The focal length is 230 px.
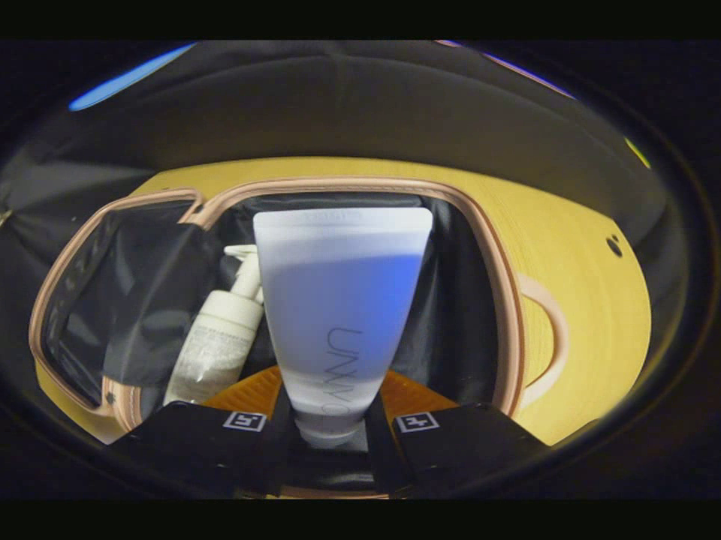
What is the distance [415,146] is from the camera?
0.287 meters

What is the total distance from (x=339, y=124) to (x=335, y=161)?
0.083m

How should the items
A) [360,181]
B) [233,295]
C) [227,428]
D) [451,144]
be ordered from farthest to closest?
1. [451,144]
2. [360,181]
3. [233,295]
4. [227,428]

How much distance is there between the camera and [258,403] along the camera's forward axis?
3.04 inches

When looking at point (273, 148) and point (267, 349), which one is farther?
point (273, 148)

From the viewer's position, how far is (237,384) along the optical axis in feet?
0.300

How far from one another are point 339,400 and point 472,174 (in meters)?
0.413

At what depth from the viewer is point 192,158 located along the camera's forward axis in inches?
13.73

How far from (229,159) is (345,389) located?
1.679 feet

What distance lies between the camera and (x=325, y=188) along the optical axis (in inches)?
7.83

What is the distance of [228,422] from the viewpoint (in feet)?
0.167

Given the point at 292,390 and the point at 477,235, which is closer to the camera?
the point at 292,390

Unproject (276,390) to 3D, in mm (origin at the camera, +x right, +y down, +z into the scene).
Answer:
(-40, 68, 92)

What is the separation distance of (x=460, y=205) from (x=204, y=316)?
0.792ft

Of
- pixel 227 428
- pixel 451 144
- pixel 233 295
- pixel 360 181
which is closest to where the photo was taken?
pixel 227 428

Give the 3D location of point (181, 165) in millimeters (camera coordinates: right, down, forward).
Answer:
(-417, -316, 356)

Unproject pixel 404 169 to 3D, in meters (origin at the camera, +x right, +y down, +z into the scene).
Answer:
(0.076, -0.181, 0.320)

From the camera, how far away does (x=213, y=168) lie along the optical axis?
0.367m

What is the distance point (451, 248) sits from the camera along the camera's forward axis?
0.643 feet

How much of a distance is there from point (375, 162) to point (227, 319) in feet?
1.087

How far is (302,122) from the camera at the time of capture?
0.262 m

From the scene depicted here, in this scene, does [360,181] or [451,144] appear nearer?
[360,181]

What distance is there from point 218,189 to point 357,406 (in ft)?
1.424
